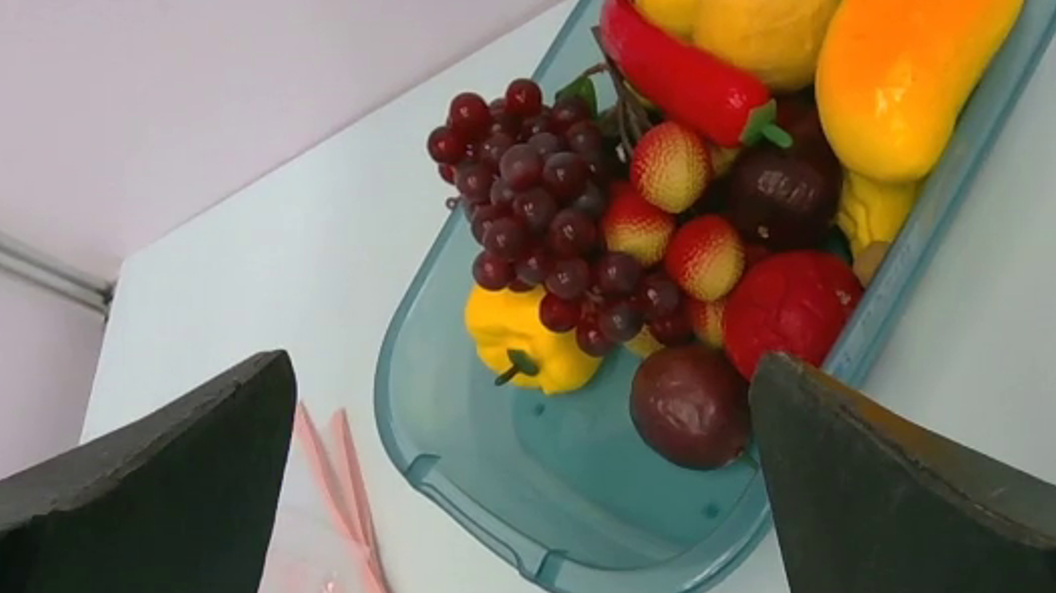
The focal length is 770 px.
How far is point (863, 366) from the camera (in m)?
0.29
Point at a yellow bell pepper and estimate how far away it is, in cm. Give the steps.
Position in the image: (519, 334)
Opposite edges: (479, 286), (567, 391)
Apparent size = √((567 − 479)² + (391 − 286)²) = 137 px
Actual size ≈ 8.1 cm
Distance from the camera = focal length × actual size / apparent size = 770 × 8.1 / 137 = 45.5 cm
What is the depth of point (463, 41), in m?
0.64
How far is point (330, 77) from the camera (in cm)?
68.3
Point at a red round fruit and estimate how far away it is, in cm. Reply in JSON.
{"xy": [791, 304], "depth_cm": 32.5}
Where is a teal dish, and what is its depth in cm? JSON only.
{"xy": [530, 495], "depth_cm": 43.4}
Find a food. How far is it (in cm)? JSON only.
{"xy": [751, 13], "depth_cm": 34.3}
